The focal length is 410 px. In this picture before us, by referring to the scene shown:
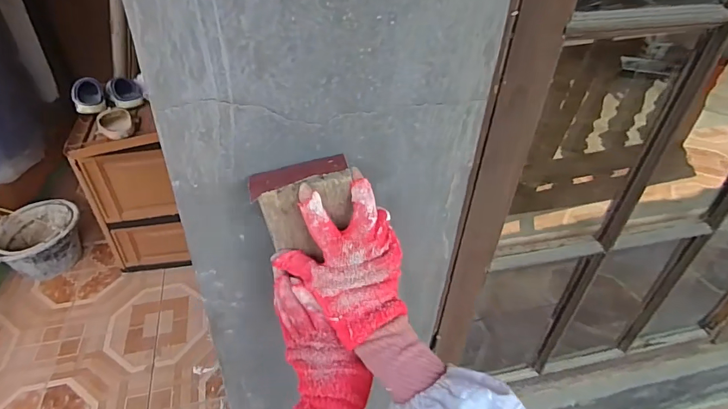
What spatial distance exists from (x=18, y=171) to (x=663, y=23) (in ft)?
6.515

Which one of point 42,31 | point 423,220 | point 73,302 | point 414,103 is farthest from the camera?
point 42,31

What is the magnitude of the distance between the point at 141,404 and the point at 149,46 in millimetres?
1189

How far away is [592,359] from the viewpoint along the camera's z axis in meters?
1.031

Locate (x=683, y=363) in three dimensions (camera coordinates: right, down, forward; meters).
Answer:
(0.807, 0.401, 1.173)

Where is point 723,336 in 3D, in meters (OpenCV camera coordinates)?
(0.851, 0.310, 1.104)

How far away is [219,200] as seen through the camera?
0.427 metres

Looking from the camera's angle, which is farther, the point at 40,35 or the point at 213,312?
the point at 40,35

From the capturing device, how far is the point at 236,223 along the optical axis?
1.474ft

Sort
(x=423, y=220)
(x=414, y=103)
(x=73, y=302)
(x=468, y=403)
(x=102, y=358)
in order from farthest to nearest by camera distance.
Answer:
(x=73, y=302) → (x=102, y=358) → (x=423, y=220) → (x=414, y=103) → (x=468, y=403)

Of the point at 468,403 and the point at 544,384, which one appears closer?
the point at 468,403

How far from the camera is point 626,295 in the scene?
1636 mm

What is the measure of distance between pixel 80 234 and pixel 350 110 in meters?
1.693

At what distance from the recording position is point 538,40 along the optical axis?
45.0 cm

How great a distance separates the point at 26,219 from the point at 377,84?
5.586 feet

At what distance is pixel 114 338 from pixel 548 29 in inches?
57.71

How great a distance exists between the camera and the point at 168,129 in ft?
1.204

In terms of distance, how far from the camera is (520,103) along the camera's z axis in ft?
1.619

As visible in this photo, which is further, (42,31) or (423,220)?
(42,31)

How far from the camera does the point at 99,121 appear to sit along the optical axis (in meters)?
1.176

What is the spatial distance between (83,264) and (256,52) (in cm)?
158.1

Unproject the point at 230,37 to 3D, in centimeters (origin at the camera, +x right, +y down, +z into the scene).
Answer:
(-11.3, -14.2, 33.2)

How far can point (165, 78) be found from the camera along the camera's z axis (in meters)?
0.339
